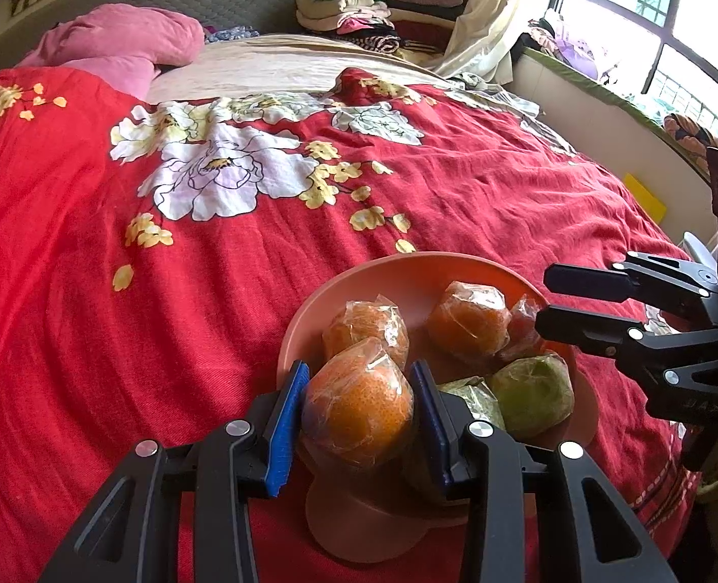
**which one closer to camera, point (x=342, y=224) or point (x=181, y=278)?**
That's point (x=181, y=278).

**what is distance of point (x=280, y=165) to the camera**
22.7 cm or so.

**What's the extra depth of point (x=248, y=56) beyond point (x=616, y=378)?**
Estimated 53.3 cm.

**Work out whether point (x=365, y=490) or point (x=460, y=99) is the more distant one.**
Point (x=460, y=99), it's more distant.

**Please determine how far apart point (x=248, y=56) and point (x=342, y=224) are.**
Roughly 86.6 cm.

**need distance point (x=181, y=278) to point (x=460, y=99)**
I get 54.1 cm.

